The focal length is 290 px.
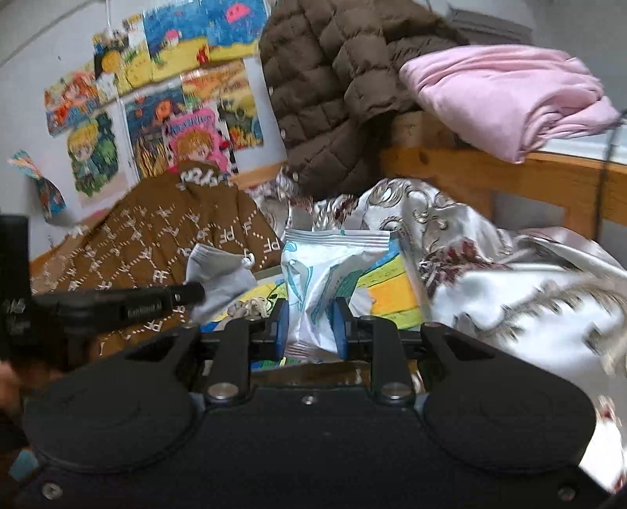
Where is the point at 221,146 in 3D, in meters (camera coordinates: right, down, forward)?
(-0.386, -0.407, 1.055)

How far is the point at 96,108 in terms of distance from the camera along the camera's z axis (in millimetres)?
852

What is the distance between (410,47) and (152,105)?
38.55 inches

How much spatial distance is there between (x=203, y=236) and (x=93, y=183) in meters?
0.791

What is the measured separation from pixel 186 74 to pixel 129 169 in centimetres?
45.6

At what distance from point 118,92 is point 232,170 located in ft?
2.127

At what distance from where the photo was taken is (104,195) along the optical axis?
37.42 inches

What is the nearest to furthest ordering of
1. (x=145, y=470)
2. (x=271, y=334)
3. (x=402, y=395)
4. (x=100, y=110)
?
1. (x=145, y=470)
2. (x=402, y=395)
3. (x=271, y=334)
4. (x=100, y=110)

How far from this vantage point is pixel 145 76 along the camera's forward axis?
88.7cm

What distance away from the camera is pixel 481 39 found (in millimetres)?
1095

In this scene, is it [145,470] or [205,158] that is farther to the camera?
[205,158]

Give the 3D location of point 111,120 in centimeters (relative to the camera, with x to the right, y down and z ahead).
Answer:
(-86.0, -53.9, 89.1)

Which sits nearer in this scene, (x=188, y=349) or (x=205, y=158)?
(x=188, y=349)

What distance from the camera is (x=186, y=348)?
7.5 centimetres

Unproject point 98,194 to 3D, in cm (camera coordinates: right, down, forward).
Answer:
(-92.1, -23.0, 94.0)

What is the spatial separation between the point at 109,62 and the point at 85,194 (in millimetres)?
597

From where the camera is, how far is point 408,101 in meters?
0.588

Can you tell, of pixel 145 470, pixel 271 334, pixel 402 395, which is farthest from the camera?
pixel 271 334

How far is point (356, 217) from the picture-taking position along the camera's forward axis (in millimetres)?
526

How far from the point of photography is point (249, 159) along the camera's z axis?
1097 mm

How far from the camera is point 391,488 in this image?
0.109 feet

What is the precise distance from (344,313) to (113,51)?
4.762 ft

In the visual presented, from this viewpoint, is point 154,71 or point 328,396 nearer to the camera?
point 328,396
